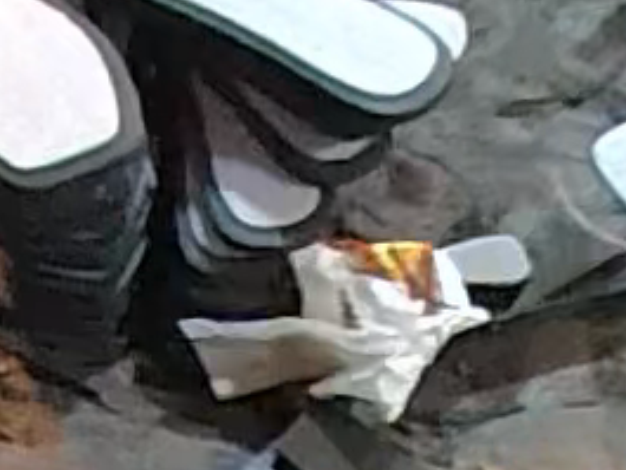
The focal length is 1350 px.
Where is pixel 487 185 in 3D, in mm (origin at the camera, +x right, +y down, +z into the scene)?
(109, -31, 857)

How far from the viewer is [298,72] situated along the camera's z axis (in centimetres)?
72.9

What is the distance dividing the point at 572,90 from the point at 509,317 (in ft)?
0.635

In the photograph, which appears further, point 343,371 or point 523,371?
point 523,371

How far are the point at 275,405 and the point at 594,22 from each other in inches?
14.90

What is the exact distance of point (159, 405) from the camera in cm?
74.3

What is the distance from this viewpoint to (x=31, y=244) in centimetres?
73.1

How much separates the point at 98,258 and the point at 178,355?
0.072 metres

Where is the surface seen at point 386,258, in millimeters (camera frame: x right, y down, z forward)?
(42, 13, 785)

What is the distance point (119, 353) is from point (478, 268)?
217mm

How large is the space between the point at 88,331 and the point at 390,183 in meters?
0.217

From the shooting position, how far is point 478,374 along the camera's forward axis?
0.772 metres

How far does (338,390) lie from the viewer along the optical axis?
697 millimetres

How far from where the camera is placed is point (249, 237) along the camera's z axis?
0.730 m

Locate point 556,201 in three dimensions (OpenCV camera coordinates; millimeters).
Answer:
(150, -21, 853)

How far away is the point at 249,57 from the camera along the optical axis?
745 mm

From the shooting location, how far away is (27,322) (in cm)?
75.7

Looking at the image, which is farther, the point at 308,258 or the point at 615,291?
the point at 615,291

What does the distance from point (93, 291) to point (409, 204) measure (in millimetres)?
210

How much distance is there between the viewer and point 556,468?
73.1 centimetres

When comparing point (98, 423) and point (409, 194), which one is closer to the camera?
point (98, 423)
